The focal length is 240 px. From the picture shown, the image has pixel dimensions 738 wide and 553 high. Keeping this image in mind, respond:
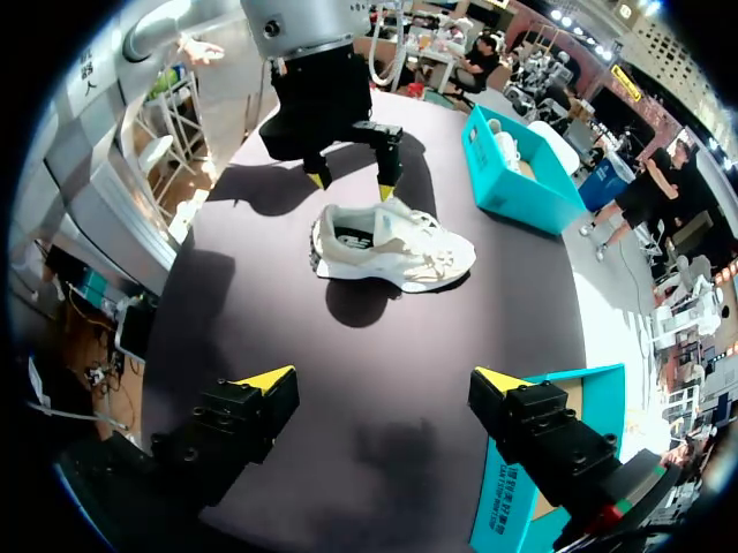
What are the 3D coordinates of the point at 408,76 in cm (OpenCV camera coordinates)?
(26.4, -234.0, 200.3)

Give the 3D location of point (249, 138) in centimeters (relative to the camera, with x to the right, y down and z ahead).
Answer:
(-38.6, -41.1, 52.2)

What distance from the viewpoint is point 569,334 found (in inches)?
18.25

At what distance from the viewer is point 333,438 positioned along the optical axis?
12.02 inches

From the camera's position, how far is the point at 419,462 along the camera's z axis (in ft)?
1.015

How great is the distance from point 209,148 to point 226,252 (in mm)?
878

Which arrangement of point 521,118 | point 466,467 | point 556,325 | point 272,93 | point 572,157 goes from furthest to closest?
point 521,118
point 572,157
point 272,93
point 556,325
point 466,467

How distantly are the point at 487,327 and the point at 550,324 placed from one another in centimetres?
19.2

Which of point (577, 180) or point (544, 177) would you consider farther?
point (577, 180)

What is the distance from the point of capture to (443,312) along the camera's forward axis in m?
0.423

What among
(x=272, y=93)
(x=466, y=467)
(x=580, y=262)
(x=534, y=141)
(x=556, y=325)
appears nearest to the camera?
(x=466, y=467)

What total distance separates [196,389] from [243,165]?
0.510m

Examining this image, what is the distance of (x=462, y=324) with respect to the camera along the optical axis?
42.1 cm

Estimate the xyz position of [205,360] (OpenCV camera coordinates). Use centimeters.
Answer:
(-29.5, 12.6, 30.4)

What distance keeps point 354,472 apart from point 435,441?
0.139 metres

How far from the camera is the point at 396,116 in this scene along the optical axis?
26.66 inches

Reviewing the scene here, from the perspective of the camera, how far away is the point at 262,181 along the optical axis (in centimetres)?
46.6

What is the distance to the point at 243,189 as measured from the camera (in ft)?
1.470

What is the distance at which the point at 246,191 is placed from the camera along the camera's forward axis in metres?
0.447

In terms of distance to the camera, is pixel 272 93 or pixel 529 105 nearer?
pixel 272 93

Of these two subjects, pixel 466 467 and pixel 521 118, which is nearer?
pixel 466 467

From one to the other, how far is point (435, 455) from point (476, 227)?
0.478 m

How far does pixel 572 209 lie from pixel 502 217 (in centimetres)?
21.1
